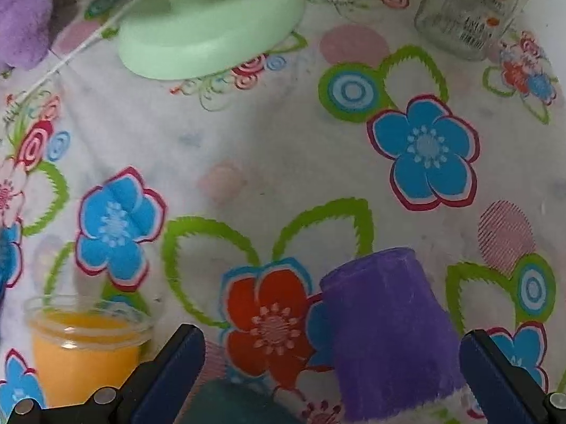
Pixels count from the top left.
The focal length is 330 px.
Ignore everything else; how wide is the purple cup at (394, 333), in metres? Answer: 0.058 metres
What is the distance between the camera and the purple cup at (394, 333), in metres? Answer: 0.133 metres
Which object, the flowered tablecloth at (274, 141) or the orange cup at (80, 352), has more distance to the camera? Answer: the flowered tablecloth
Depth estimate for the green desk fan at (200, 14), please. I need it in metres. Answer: 0.205 metres
